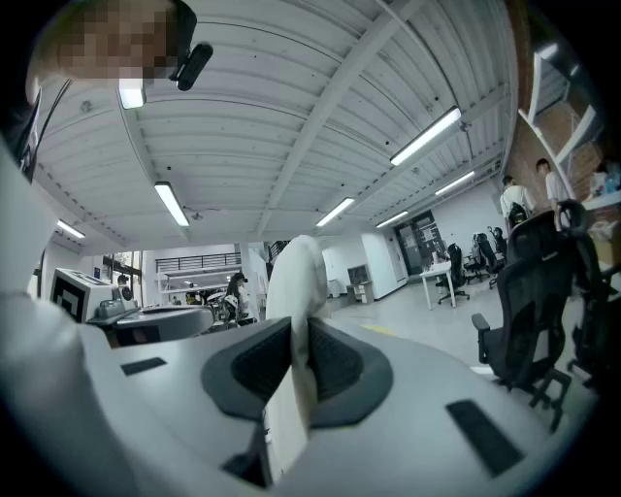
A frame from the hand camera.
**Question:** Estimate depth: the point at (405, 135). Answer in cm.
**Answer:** 165.8

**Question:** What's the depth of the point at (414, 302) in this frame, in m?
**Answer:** 2.996

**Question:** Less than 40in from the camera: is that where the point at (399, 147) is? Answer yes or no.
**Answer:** no

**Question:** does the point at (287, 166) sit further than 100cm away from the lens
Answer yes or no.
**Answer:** yes

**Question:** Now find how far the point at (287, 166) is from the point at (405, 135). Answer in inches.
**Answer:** 75.5

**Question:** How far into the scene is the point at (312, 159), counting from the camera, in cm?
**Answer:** 203.2

